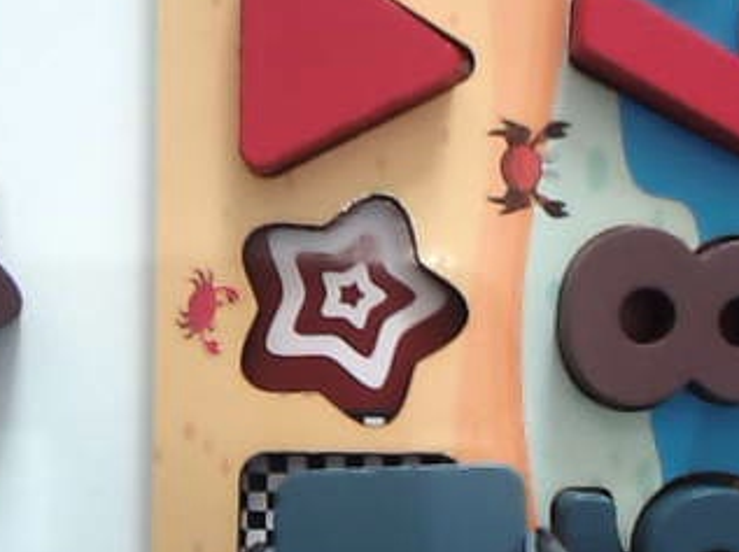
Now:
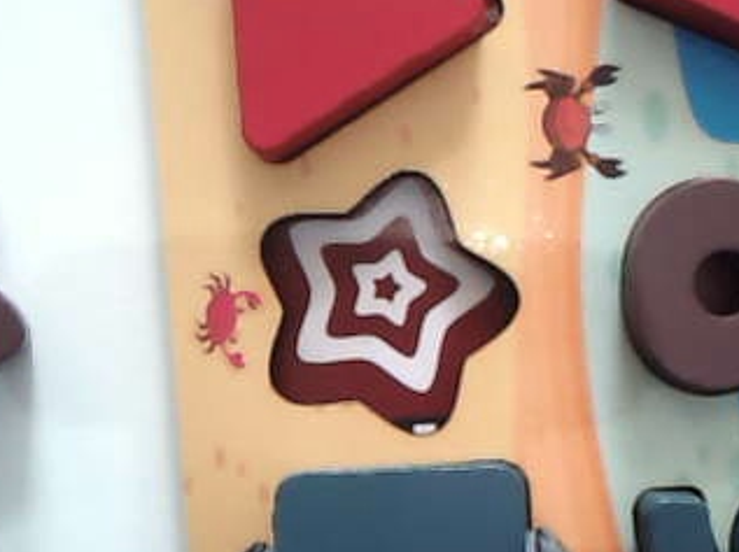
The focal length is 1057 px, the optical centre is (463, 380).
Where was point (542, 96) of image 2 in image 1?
[501, 142]
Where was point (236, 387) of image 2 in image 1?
[209, 371]
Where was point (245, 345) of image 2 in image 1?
[221, 335]
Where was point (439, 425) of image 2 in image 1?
[387, 419]
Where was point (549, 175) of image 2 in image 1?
[502, 210]
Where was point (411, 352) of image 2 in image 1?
[368, 353]
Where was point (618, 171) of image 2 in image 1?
[562, 212]
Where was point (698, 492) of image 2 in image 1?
[608, 493]
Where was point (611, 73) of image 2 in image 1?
[563, 128]
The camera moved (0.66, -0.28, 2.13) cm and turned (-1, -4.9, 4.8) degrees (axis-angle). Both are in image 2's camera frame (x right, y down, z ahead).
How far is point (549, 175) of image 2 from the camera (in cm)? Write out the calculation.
Same point in image 1: (502, 210)
Lens distortion: small
With the camera's turn undone = (502, 210) rotated by (1, 4.9, -4.8) degrees = (578, 183)
Parallax in x = 578 - 549 = 29 px
Pixels from centre = 578 - 463 = 115 px
Depth = (focal length · move right - pixels from centre · move ahead) / parallax = (1057 · 0.66 - 115 · 2.13) / 29 = (697.62 - 244.95) / 29 = 452.67 / 29 = 15.6 cm
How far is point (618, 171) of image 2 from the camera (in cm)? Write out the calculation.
Same point in image 1: (562, 212)
Lens distortion: small
With the camera's turn undone = (562, 212) rotated by (1, 4.9, -4.8) degrees = (639, 179)
Parallax in x = 639 - 618 = 21 px
Pixels from centre = 639 - 463 = 176 px
Depth = (focal length · move right - pixels from centre · move ahead) / parallax = (1057 · 0.66 - 176 · 2.13) / 21 = (697.62 - 374.88) / 21 = 322.74 / 21 = 15.4 cm
